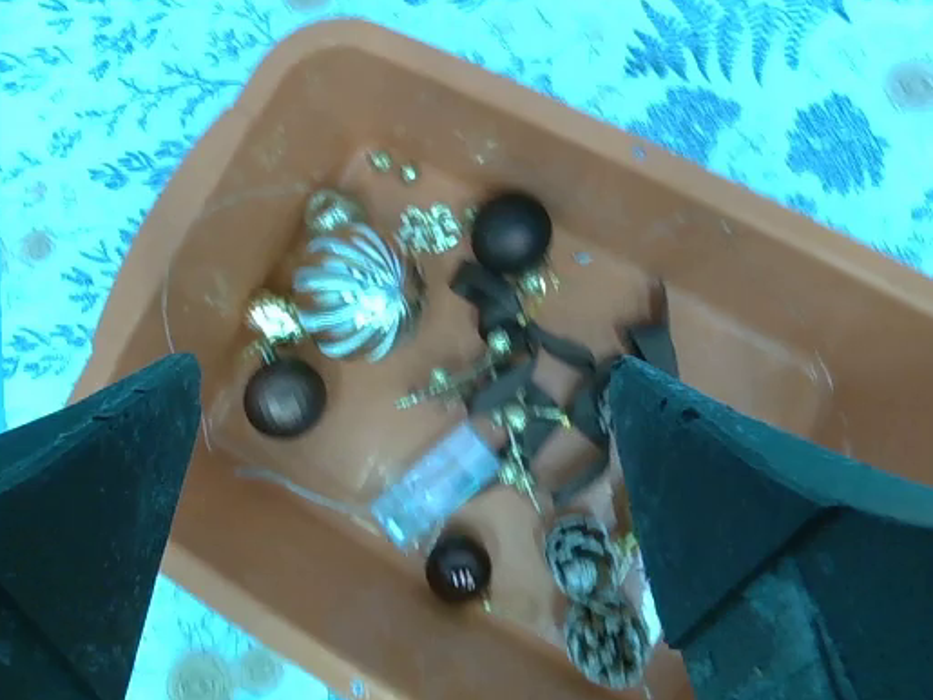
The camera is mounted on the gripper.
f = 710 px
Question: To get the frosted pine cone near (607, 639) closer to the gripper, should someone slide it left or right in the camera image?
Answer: Left

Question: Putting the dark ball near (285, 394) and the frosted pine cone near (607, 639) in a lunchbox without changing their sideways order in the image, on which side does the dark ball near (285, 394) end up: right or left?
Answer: Left

